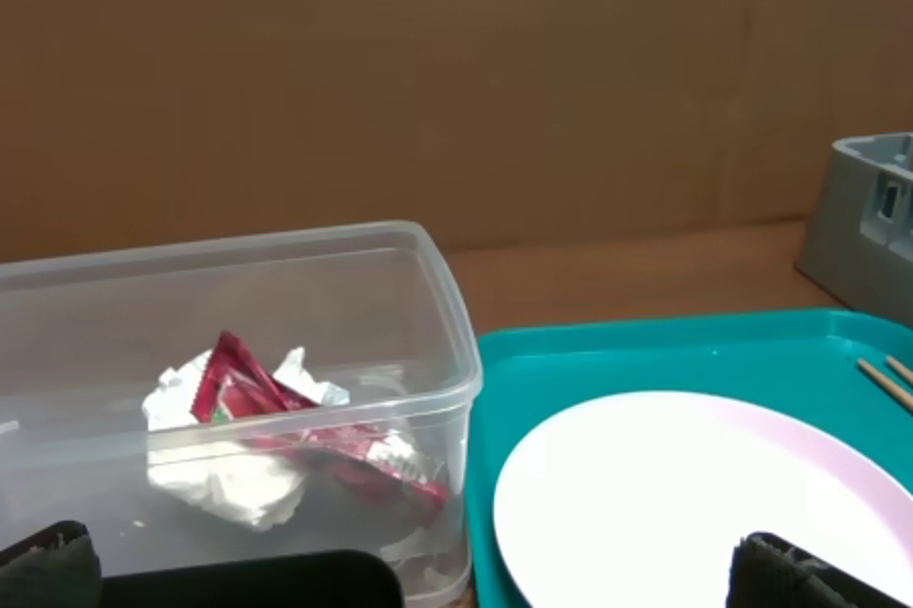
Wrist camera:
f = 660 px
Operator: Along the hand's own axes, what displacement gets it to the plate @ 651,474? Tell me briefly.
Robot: Move 0.120 m right, 0.144 m down and 0.197 m forward.
